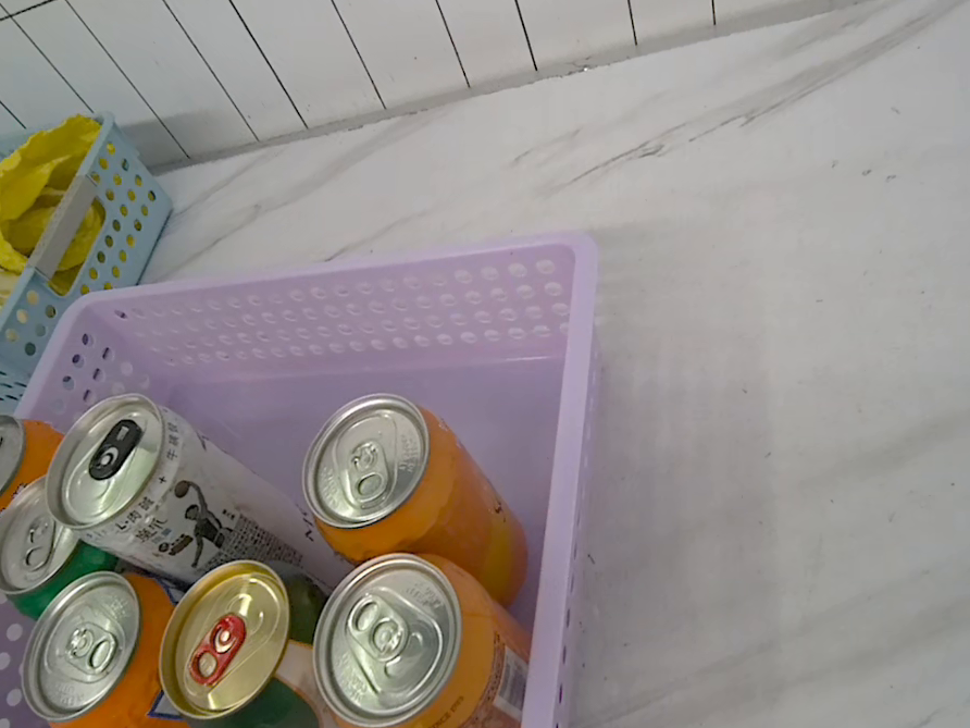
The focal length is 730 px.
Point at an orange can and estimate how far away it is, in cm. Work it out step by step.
Pixel: (422, 651)
Opposite edges: (314, 652), (525, 683)
Apparent span = √((525 - 314)² + (683 - 652)²) = 213 px
Actual span ≈ 7.4 cm
Depth = focal length · actual span / apparent span = 730 · 7.4 / 213 = 25.4 cm
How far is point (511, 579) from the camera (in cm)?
33.2
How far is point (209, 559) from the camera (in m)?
0.30
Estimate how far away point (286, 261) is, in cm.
54.3
